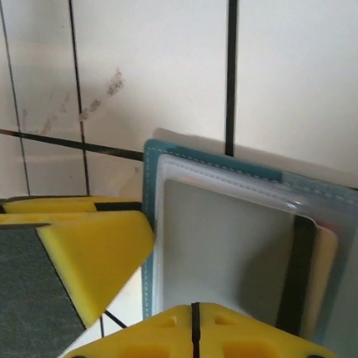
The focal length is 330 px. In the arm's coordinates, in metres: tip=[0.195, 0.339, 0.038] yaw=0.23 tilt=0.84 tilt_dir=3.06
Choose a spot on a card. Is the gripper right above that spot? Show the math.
Card: pixel (304, 272)
Where the gripper would land: (246, 293)
Error right in the image ≈ 0.019 m
Error up in the image ≈ 0.014 m
Image right, in the arm's axes = (cos(yaw), sin(yaw)) = (cos(0.23), sin(0.23)) = (0.974, 0.228)
Image up, in the arm's axes = (-sin(yaw), cos(yaw)) = (-0.228, 0.974)
Move = error right × image right + error up × image up = 0.019 × (0.974, 0.228) + 0.014 × (-0.228, 0.974) = (0.015, 0.018) m
Target = tip + move = (0.195, 0.339) + (0.015, 0.018) = (0.210, 0.357) m
Distance to move = √(0.015² + 0.018²) = 0.023 m
Lined up (within 0.02 m)? 0.023 ≥ 0.02, so no
